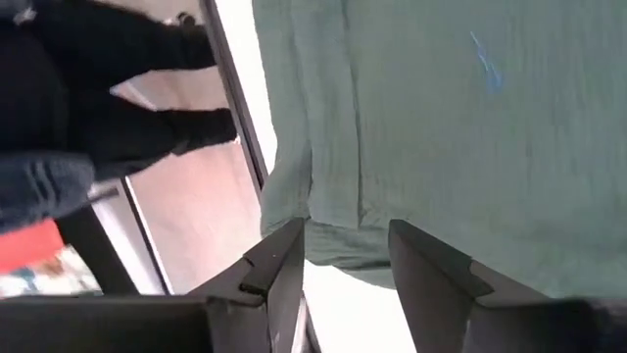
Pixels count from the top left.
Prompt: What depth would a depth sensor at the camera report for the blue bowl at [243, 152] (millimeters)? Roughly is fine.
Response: no blue bowl in this image

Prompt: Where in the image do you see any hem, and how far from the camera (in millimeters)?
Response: [342, 257], 268mm

